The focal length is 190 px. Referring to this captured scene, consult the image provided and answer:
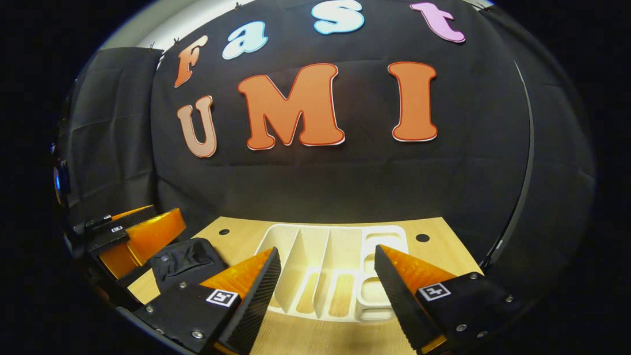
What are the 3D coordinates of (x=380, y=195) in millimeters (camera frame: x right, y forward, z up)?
(210, 574, -66)

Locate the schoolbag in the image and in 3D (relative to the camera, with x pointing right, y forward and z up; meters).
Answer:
(186,259), at (-0.371, 0.382, -0.266)

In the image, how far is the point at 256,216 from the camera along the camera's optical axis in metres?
0.766

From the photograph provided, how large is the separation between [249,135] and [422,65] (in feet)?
1.962

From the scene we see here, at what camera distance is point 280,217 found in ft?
2.406

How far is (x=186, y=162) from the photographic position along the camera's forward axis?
0.719 m

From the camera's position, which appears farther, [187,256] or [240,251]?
[240,251]

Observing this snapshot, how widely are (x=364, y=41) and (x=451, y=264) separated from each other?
74.5 cm

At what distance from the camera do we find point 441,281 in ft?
0.240

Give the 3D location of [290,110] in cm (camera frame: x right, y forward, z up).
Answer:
(-7.3, 50.9, 22.1)

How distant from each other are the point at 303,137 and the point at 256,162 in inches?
8.30

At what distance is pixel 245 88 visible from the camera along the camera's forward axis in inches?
20.15

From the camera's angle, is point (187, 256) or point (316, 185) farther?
point (316, 185)

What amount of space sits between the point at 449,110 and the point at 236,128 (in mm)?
688

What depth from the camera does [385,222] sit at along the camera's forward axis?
0.625 m

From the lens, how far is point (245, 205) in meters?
0.755

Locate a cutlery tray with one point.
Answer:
(318, 267)

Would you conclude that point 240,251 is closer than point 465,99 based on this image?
No

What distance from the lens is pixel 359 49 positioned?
38.4 centimetres
